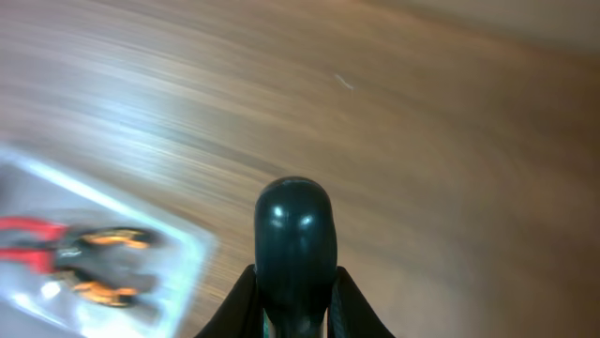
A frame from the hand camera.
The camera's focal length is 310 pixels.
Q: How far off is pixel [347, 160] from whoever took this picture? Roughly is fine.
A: 13 in.
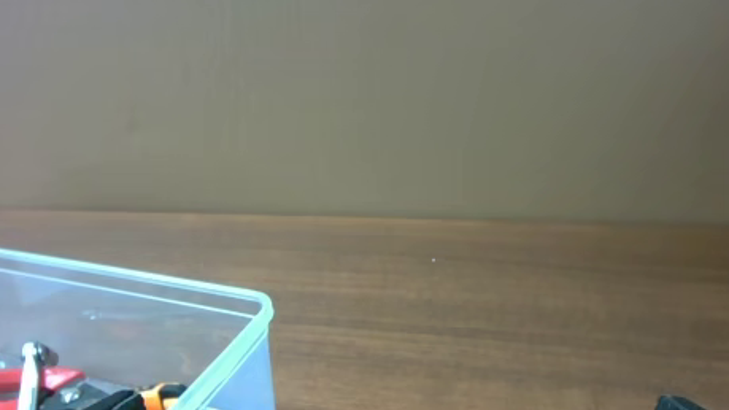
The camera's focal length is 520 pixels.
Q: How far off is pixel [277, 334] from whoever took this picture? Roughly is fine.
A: 17 in.
